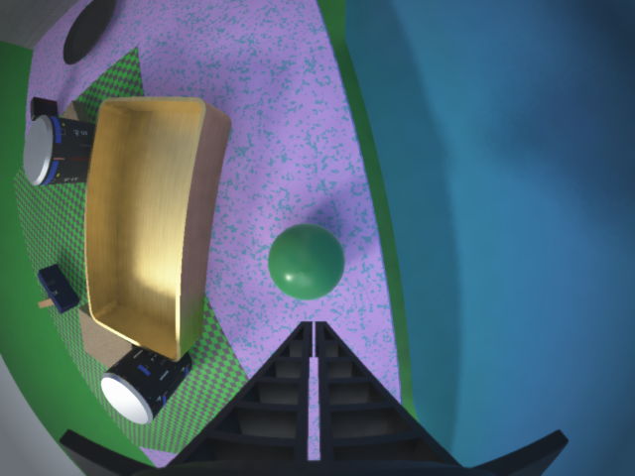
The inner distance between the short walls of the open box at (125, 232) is 0.253 meters.
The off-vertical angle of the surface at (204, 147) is 0°.
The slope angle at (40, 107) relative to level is 90°.
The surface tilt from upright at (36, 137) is 90°.
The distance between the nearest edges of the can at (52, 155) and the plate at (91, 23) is 0.141 meters.
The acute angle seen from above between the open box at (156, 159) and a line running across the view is 77°.
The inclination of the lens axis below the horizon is 78°.
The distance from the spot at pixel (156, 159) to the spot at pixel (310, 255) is 0.207 meters.
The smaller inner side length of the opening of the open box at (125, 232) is 0.136 meters.
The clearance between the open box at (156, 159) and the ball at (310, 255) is 0.073 meters.
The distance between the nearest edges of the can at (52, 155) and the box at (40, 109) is 0.118 meters.
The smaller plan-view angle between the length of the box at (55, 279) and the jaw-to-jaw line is 45°.
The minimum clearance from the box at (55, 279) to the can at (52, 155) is 0.189 meters.
